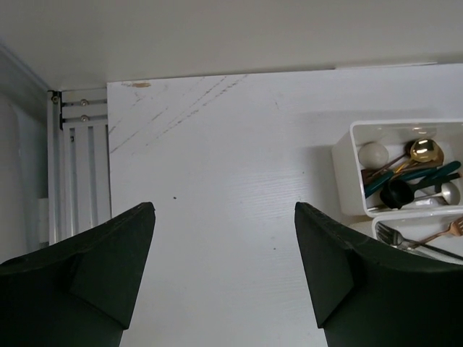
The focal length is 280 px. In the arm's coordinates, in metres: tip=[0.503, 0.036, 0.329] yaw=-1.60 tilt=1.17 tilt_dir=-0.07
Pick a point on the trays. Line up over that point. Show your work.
Trays: at (347, 181)
Spot straight below the gripper: (209, 241)
Gap right in the picture ~ 0.212 m
Gap up in the picture ~ 0.088 m
Picture right, in the arm's axes = (cos(yaw), sin(yaw)) = (cos(-1.60), sin(-1.60)) = (-0.029, -1.000)
Picture up, in the arm's axes = (-sin(yaw), cos(yaw)) = (1.000, -0.029)
Move = gap right * picture right + gap up * picture up = 0.212 * (-0.029, -1.000) + 0.088 * (1.000, -0.029) = (0.082, -0.215) m
New position = tip + move = (0.503, 0.036) + (0.082, -0.215) = (0.585, -0.179) m
Length of the move = sqrt(0.082**2 + (-0.215)**2) = 0.230 m
Lined up before the move (within 0.02 m)? 0.230 >= 0.02, so no
